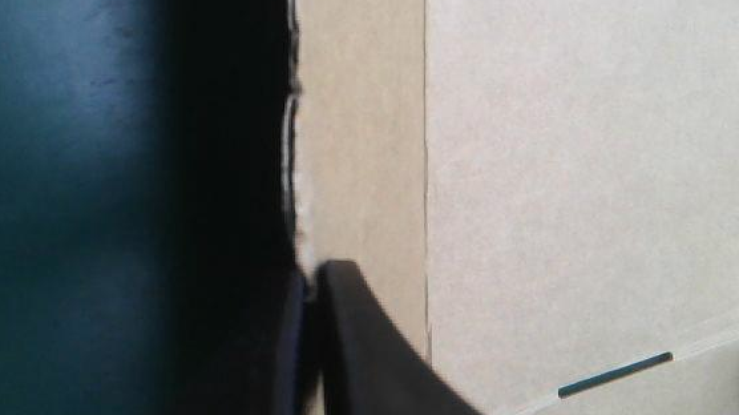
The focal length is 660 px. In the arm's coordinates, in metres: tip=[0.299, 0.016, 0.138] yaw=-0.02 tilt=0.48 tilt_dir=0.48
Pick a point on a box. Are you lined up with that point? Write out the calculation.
Box: at (553, 117)
Spot straight below the gripper: (211, 223)
Gap right in the image ~ 0.125 m
Gap up in the image ~ 0.020 m
Image right, in the arm's axes = (cos(yaw), sin(yaw)) = (cos(-0.02), sin(-0.02)) = (1.000, -0.020)
Image up, in the arm's axes = (-sin(yaw), cos(yaw)) = (0.020, 1.000)
Move = gap right * image right + gap up * image up = 0.125 * (1.000, -0.020) + 0.020 * (0.020, 1.000) = (0.125, 0.018) m
Target = tip + move = (0.299, 0.016) + (0.125, 0.018) = (0.424, 0.034) m
Length of the move = sqrt(0.125**2 + 0.018**2) = 0.126 m
Lined up (within 0.02 m)? 0.126 >= 0.02, so no
